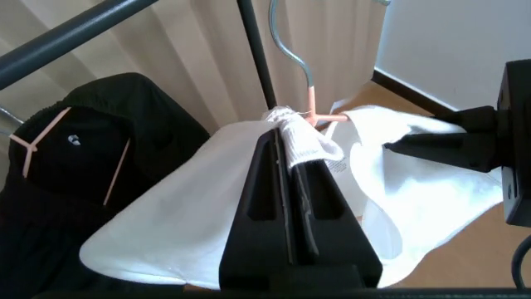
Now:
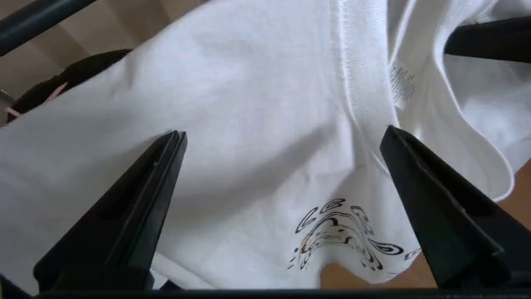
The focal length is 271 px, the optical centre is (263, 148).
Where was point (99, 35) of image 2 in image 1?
[100, 56]
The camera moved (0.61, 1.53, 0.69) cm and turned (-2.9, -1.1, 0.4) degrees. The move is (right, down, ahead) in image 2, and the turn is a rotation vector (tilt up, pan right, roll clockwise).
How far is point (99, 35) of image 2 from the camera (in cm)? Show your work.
Same point in image 1: (100, 56)
Lens distortion: small
Corrected for the turn = (100, 56) rotated by (2.9, 1.1, -0.4) degrees = (103, 43)
Shift in y = 43 - 35 = 8 px, too small to triangulate
Depth ≈ 62.1 cm
